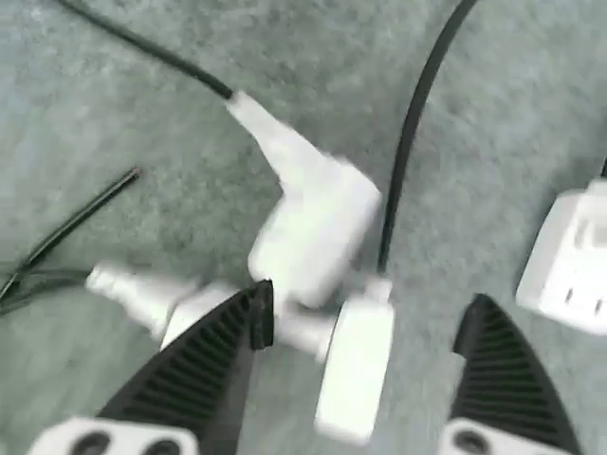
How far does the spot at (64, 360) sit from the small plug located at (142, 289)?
about 5.4 centimetres
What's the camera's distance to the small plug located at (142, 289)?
about 17.1 centimetres
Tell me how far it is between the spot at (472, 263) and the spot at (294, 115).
about 10.3 centimetres
